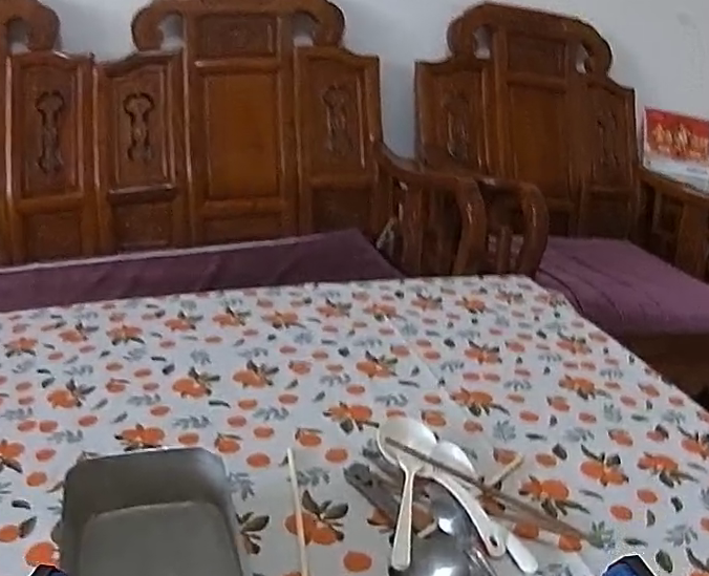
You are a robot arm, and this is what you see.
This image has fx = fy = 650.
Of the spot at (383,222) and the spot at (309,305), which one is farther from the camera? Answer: The spot at (383,222)
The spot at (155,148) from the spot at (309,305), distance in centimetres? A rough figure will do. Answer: 81 centimeters
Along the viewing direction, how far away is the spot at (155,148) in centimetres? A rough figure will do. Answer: 149 centimeters
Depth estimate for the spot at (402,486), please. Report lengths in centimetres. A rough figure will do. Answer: 52 centimeters
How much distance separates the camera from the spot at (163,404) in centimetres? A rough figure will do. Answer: 64 centimeters
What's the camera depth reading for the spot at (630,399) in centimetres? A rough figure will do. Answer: 69 centimeters
